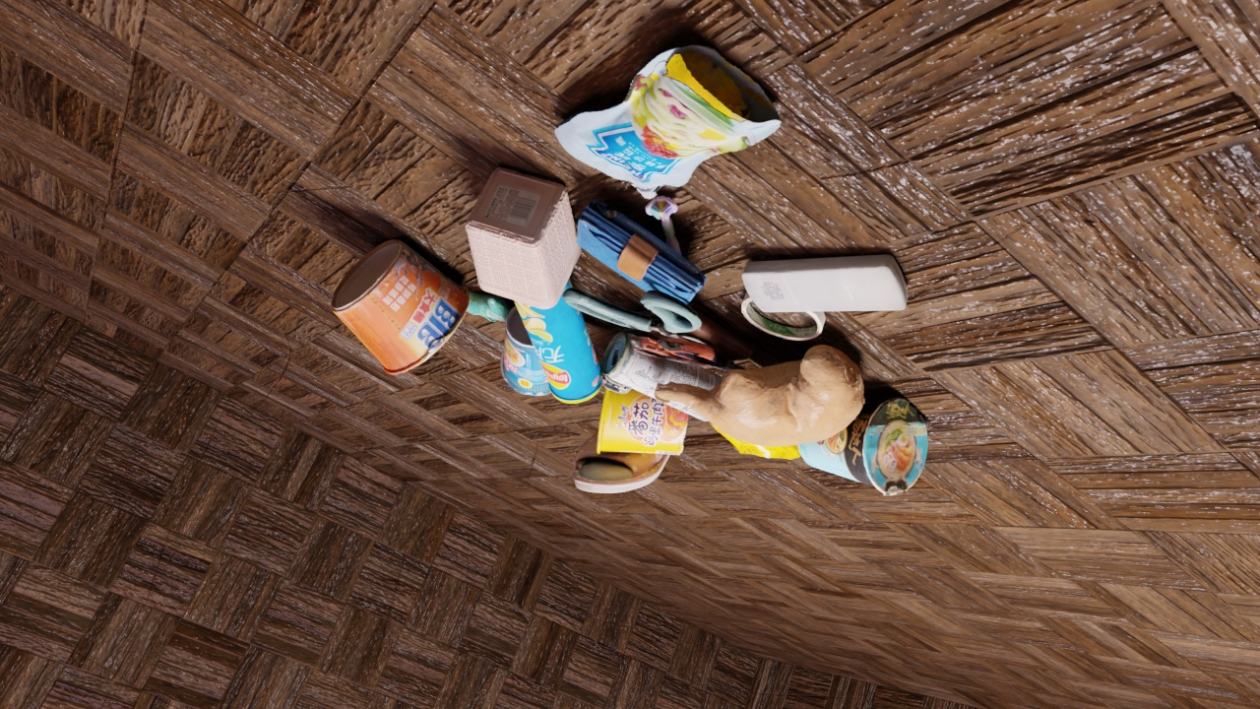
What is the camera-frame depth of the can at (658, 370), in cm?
106.0
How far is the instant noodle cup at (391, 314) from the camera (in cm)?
114.4
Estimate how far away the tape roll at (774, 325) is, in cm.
92.5
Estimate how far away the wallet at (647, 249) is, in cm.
88.2
